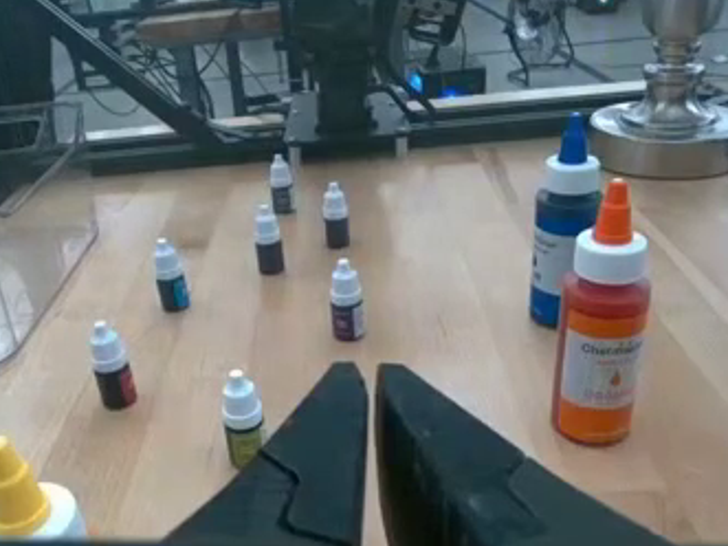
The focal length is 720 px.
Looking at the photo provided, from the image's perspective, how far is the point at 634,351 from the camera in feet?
1.017

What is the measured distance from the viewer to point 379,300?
0.464 metres

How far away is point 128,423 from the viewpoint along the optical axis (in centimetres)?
35.9

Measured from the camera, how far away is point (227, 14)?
1857mm

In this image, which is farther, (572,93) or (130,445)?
(572,93)

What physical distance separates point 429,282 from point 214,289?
147 mm

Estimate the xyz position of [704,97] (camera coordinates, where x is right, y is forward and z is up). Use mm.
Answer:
(326, 725, 168)

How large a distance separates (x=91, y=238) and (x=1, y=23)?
0.273m

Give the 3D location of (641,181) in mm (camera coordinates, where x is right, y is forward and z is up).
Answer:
(226, 614, 75)

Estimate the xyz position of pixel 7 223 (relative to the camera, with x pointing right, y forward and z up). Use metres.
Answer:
(-0.214, 0.412, 0.030)

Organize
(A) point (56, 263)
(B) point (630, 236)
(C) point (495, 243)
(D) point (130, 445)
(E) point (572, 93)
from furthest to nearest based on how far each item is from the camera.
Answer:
1. (E) point (572, 93)
2. (C) point (495, 243)
3. (A) point (56, 263)
4. (D) point (130, 445)
5. (B) point (630, 236)

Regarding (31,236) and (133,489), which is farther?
(31,236)

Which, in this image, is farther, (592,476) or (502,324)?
(502,324)

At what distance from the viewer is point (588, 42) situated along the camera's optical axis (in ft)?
15.132

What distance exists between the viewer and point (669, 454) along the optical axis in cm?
32.4

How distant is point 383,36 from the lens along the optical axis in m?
0.540

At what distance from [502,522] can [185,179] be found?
0.678m

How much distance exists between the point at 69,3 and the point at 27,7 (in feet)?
4.687

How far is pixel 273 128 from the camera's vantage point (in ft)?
2.542

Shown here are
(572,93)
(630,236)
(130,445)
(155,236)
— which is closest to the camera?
(630,236)

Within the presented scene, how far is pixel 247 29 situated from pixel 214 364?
5.278 feet

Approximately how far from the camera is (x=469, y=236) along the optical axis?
0.543 metres

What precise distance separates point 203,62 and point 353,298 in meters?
1.754
